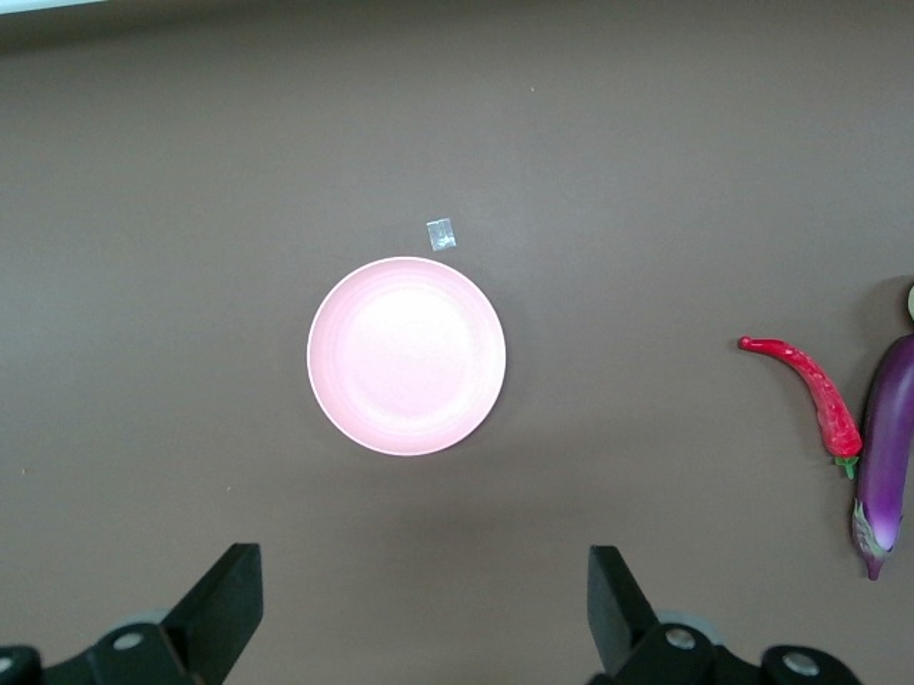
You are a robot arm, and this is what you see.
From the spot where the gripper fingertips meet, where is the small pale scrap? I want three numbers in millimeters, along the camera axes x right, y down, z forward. (-12, -183, 394)
